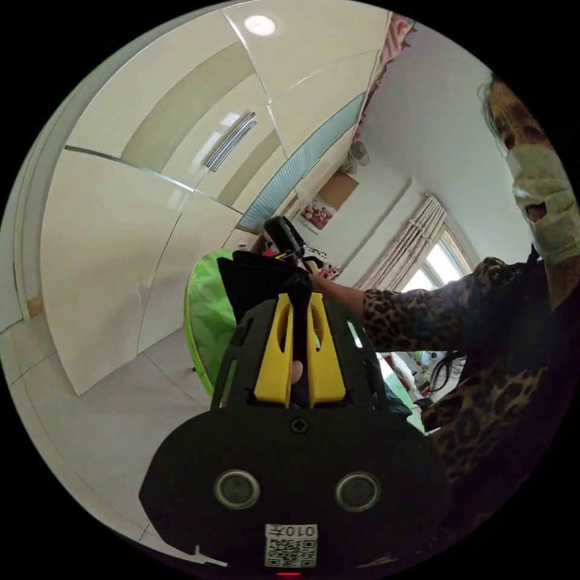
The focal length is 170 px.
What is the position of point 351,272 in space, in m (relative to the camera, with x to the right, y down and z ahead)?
(0.940, -0.365, 2.568)

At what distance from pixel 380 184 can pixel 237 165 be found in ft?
8.828

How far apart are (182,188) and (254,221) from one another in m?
0.787

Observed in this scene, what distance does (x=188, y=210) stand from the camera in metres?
0.523

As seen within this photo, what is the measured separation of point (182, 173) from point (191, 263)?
1.702 feet

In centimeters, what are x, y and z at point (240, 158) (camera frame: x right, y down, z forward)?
(-20.9, -56.4, 54.5)

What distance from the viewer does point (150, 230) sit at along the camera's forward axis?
41.1 cm

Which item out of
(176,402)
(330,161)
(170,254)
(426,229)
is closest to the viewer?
(170,254)

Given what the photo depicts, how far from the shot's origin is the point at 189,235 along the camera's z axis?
0.636 meters

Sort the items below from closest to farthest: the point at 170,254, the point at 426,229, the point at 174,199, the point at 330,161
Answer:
the point at 174,199
the point at 170,254
the point at 330,161
the point at 426,229

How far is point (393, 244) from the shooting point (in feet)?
7.362

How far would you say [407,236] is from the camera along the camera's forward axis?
7.089ft

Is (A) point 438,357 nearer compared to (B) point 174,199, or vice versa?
(B) point 174,199

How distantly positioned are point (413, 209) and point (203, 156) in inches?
119.73

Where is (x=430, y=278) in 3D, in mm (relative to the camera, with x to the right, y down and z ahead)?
(2766, -341, 2707)

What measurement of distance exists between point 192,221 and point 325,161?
1511 mm

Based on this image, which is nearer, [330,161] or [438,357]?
[330,161]

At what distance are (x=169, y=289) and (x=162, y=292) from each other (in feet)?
0.177

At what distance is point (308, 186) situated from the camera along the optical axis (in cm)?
158.0

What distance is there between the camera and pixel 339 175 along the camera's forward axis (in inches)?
89.62

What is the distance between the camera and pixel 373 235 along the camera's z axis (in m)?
2.390

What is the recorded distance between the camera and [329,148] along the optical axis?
116.6cm

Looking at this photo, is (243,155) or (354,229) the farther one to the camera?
(354,229)
